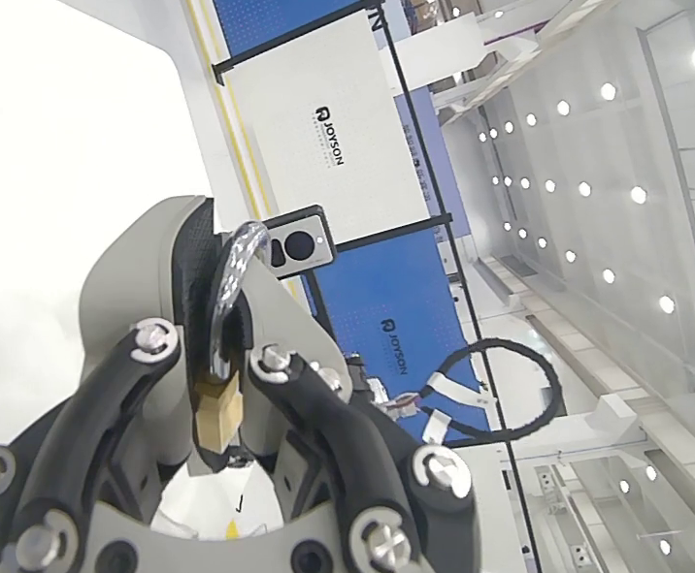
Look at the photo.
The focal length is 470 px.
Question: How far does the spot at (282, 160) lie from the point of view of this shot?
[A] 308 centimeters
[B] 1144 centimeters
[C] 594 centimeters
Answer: A

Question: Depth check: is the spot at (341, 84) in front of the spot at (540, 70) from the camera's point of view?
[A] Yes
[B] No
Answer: A

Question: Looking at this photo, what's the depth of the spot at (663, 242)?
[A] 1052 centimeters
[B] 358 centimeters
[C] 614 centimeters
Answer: C

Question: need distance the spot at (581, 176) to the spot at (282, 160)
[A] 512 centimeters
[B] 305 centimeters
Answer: A

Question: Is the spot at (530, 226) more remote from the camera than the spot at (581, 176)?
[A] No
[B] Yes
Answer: B

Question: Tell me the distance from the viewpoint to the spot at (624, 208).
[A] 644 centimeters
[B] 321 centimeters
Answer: A

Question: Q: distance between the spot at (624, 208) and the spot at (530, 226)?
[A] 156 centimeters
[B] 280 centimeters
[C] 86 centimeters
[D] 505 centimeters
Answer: A

